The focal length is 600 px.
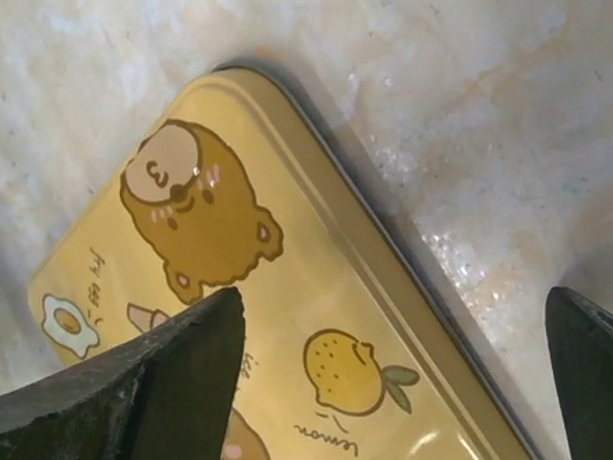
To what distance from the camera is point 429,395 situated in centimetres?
16.2

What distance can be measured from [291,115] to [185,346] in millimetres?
74

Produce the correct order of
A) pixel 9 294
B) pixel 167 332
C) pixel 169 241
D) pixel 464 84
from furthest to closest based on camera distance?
1. pixel 9 294
2. pixel 169 241
3. pixel 464 84
4. pixel 167 332

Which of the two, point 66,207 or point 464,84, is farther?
point 66,207

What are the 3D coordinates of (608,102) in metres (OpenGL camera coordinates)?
(0.064, 0.027, -0.119)

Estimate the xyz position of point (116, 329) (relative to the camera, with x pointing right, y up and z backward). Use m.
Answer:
(-0.071, -0.038, -0.249)

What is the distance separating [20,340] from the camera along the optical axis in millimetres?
333

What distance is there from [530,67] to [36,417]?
4.37 inches

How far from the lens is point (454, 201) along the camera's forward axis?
15.1cm

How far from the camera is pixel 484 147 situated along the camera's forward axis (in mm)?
141

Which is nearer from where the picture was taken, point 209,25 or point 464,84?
point 464,84

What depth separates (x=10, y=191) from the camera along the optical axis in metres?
0.284

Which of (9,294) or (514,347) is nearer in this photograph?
(514,347)

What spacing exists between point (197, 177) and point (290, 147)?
3.9 centimetres

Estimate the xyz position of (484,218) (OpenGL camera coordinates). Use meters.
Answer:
(0.045, 0.003, -0.147)

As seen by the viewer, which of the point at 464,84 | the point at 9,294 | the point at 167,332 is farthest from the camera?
the point at 9,294

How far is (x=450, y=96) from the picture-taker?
14.1cm

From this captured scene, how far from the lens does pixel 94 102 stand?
226 millimetres

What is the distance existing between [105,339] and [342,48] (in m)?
0.163

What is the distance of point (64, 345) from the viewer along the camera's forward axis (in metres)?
0.280

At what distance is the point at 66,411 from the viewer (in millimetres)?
81

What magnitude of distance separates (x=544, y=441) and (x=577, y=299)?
0.189ft

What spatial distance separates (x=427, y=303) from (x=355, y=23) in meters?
0.076
